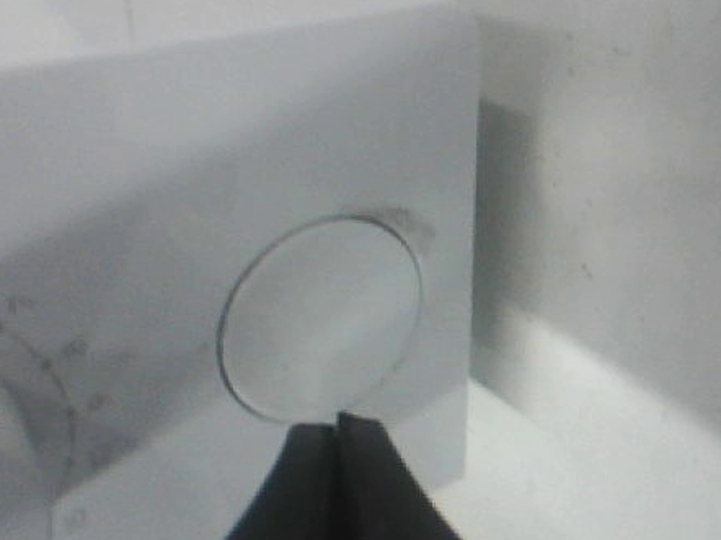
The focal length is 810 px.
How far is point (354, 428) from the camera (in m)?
0.113
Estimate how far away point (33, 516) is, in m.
0.099
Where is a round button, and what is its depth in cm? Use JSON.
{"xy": [320, 318], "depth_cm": 13.0}
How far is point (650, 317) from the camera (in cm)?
13.1
